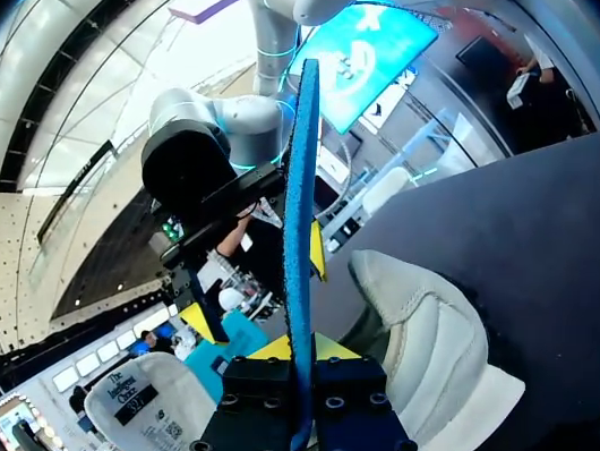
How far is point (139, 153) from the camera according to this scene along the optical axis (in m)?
4.618

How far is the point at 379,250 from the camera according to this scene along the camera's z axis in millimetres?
510

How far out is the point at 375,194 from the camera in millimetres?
1647

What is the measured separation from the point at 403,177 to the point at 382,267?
1.589 meters

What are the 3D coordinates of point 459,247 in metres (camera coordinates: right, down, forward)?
(0.196, 0.024, 0.248)

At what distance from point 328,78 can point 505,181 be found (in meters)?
1.498

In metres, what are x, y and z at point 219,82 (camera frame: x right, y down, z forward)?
(-1.920, -3.434, 4.736)

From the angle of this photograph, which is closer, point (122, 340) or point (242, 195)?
point (242, 195)

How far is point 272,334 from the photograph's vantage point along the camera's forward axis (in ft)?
2.194

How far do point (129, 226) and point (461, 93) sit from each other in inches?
283.49

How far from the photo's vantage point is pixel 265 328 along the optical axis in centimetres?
83.5

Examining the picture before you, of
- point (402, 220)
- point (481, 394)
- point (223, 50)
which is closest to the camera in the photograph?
point (481, 394)

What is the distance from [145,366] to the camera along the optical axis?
10.5 centimetres

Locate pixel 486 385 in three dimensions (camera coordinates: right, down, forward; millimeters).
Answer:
(92, 76, 70)

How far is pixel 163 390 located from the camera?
0.102m

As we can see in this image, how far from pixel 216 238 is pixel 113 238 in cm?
713.8

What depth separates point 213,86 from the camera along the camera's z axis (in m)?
4.738

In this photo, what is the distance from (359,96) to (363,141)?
154.56 inches

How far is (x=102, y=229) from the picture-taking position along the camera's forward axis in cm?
463.2

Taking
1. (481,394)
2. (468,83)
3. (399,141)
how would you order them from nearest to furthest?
(481,394), (468,83), (399,141)

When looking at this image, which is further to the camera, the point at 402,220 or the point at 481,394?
the point at 402,220

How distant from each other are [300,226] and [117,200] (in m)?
6.485

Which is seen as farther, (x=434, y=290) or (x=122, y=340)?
(x=122, y=340)
